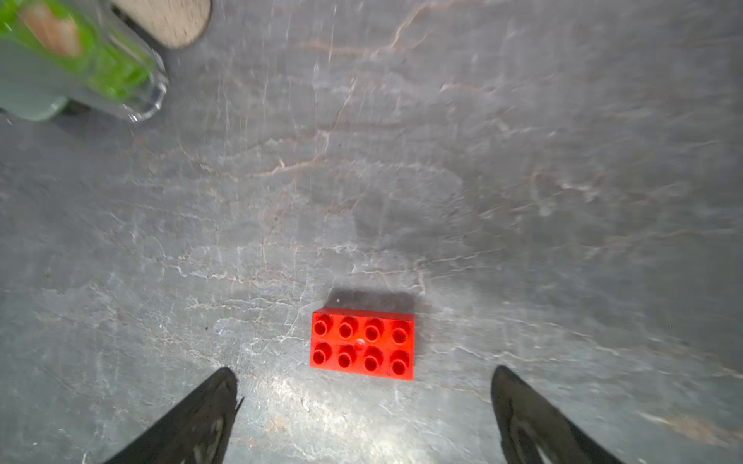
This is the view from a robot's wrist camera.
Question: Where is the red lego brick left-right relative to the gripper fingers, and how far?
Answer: left: 0.3 cm

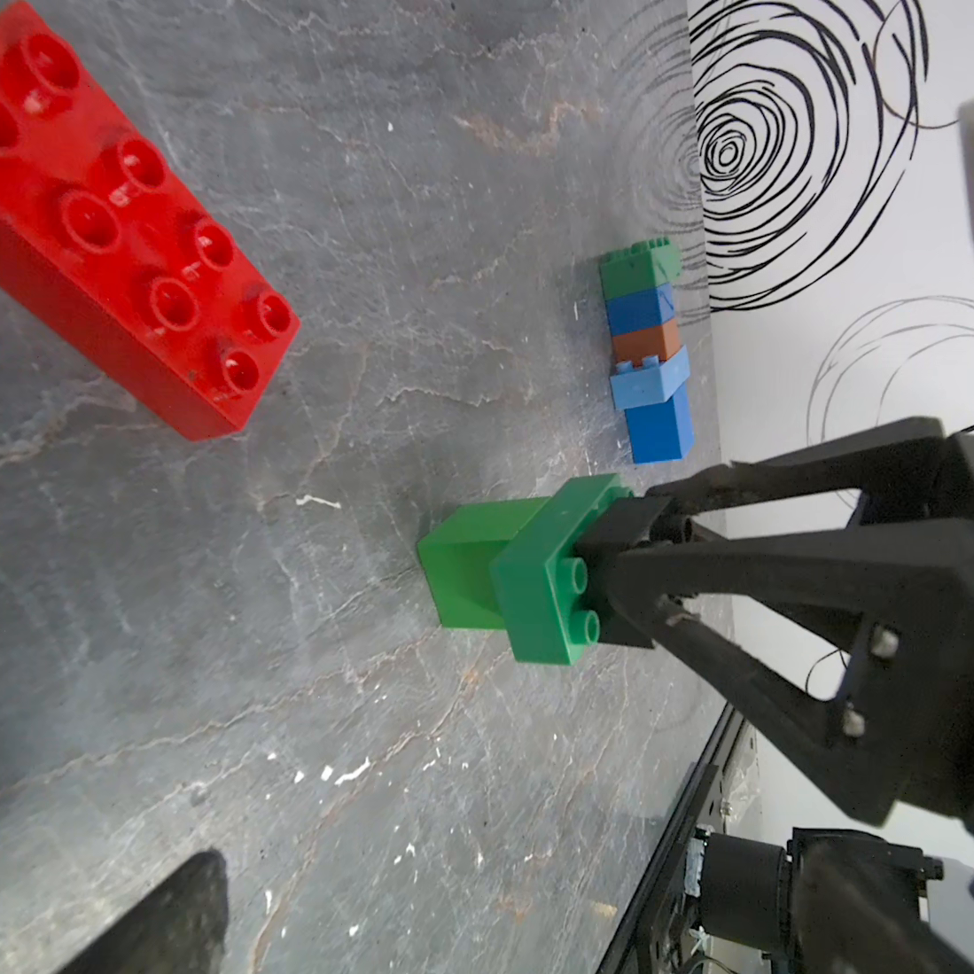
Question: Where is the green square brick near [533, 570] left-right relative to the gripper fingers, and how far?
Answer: right: 0.7 cm

